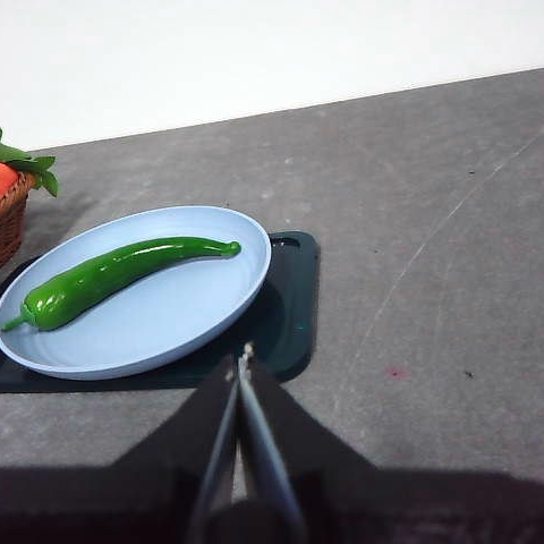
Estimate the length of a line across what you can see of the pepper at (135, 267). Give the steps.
Physical size ~ 14.8 cm
Edges: (17, 316), (207, 238)
Apparent size = sqrt((207 - 17)**2 + (316 - 238)**2) = 205 px
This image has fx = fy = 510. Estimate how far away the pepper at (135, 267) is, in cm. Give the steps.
Depth = focal length * physical size / apparent size = 510 * 14.8 / 205 = 36.8 cm
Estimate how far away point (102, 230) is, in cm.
43.3
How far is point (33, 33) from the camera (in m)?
0.690
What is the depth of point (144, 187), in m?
0.578
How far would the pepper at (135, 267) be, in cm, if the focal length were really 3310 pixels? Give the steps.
Depth = focal length * physical size / apparent size = 3310 * 14.8 / 205 = 239.0 cm
